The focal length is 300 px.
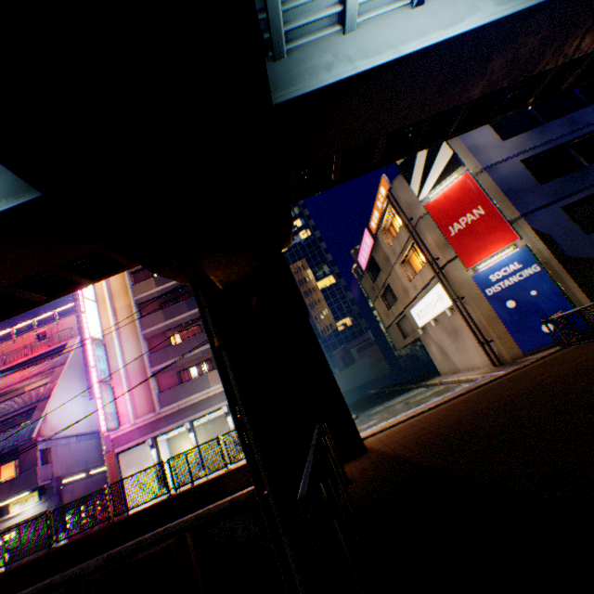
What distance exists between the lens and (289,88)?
21.4 ft

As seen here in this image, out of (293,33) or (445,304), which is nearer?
(293,33)

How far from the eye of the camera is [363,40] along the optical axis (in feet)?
22.3

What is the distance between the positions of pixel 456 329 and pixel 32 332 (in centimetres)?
4018

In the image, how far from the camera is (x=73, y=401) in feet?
84.0

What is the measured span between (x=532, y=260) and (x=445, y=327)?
6841mm

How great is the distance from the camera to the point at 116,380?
2284 cm

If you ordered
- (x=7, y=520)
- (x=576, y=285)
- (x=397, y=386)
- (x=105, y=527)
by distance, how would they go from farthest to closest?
1. (x=397, y=386)
2. (x=7, y=520)
3. (x=576, y=285)
4. (x=105, y=527)

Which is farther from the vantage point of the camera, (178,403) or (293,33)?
(178,403)

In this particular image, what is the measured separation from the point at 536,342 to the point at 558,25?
38.0ft

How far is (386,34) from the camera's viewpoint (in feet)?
22.3

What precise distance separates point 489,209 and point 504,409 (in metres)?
11.4

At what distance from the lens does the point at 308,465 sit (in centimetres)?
319

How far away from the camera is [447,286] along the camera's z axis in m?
16.2

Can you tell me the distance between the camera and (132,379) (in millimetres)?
22766

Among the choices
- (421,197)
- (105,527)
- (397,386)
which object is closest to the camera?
(105,527)

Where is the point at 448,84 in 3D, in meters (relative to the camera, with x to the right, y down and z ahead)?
(3.99, -5.58, 7.81)

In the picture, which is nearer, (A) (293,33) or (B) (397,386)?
(A) (293,33)

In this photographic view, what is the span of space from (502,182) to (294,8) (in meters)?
12.9

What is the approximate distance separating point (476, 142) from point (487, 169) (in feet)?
5.68

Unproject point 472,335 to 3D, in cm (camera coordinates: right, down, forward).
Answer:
(938, 205, 1584)

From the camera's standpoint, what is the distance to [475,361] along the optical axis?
17.3 meters

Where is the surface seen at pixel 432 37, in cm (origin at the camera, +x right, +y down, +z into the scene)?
(304, -580, 664)
